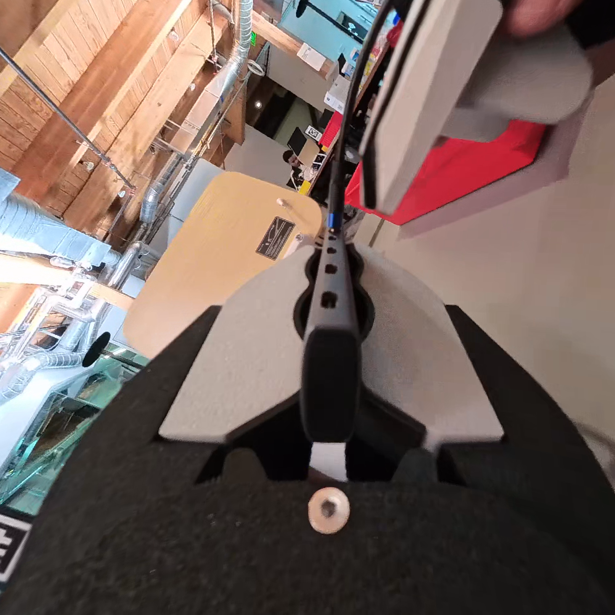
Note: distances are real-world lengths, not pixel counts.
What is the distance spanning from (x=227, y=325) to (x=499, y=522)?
0.07 meters

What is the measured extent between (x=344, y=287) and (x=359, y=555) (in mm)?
50

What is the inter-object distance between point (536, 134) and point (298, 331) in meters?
0.30

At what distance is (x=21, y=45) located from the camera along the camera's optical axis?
250.4 centimetres

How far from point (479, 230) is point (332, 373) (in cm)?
30.6

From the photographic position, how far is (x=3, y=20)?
247.1 centimetres

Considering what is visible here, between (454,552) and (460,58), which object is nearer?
(454,552)

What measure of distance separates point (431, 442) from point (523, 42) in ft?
0.38

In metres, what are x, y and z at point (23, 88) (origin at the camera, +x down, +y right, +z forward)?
(-2.050, -2.609, 3.182)

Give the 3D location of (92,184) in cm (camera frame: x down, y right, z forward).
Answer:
(-176.6, -299.6, 489.5)

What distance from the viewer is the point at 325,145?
3.10 m

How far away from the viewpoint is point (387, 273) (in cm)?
10.6

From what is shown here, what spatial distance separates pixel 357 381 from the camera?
64 mm

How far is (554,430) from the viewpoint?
63 millimetres

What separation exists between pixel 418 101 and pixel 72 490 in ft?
0.39

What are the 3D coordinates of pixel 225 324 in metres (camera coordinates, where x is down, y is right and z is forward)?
(0.004, -0.021, 0.091)

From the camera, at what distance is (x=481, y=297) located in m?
0.26

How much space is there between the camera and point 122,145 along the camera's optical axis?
195.84 inches

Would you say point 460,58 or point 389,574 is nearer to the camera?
point 389,574

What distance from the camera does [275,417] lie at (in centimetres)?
7.0

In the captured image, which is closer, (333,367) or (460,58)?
(333,367)
